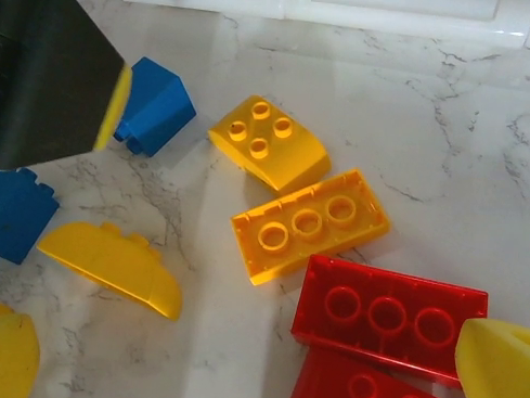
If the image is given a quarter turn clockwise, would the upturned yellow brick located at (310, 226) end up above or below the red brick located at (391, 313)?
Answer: Above
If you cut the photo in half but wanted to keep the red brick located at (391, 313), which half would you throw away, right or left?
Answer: Left
